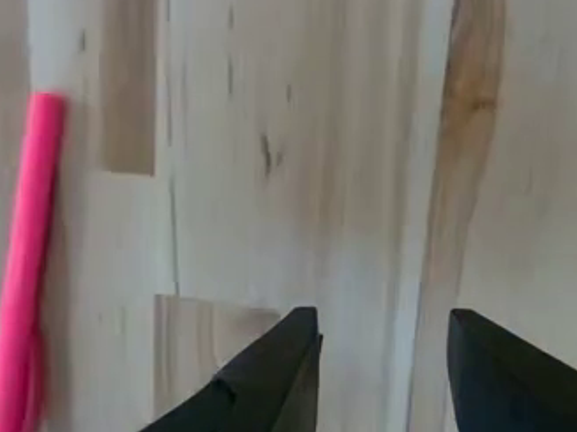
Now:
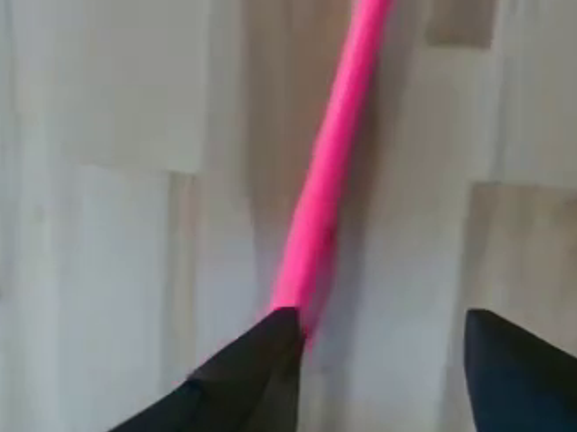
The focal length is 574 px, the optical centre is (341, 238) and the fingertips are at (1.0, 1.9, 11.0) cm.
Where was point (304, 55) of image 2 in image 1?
out of view
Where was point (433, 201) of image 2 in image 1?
[123, 309]
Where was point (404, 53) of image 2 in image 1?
[81, 179]
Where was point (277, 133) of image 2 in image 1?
out of view
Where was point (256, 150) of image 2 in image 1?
out of view
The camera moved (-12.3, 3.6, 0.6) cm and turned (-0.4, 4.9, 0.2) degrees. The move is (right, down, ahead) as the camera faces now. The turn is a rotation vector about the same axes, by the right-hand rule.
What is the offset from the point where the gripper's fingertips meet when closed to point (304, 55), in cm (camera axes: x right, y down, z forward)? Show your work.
In image 1: out of view, so can't triangulate
Estimated depth ≈ 18.0 cm
Right of the camera = (x - centre x) · depth / focal length = (304 - 341) · 18.0 / 574 = -1.2 cm
Down from the camera = (y - centre y) · depth / focal length = (55 - 238) · 18.0 / 574 = -5.7 cm
From the fingertips = (right, down, depth) - fingertips = (-1.2, -5.7, 18.0) - (1.0, 1.9, 11.0) = (-2.2, -7.6, 7.0) cm
Between the fingers? no
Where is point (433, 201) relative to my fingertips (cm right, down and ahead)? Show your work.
In image 1: (123, 309)
Lens distortion: small
Without the rotation = (123, 309) rotated by (0.4, -4.9, -0.2) degrees = (65, 308)
Parallax in x = 65 - 433 = -368 px
Pixels from centre = 65 - 341 = -276 px
Depth = (focal length · move right - pixels from centre · move ahead) / parallax = (574 · (-12.3) - (-276) · 0.6) / (-368) = (-7060.2 - (-165.6)) / (-368) = -6894.6 / (-368) = 18.7 cm
Right of the camera = (x - centre x) · depth / focal length = (433 - 341) · 18.7 / 574 = 3.0 cm
Down from the camera = (y - centre y) · depth / focal length = (201 - 238) · 18.7 / 574 = -1.2 cm
From the fingertips = (right, down, depth) - fingertips = (3.0, -1.2, 18.7) - (1.0, 1.9, 11.0) = (2.0, -3.1, 7.7) cm
Between the fingers? no
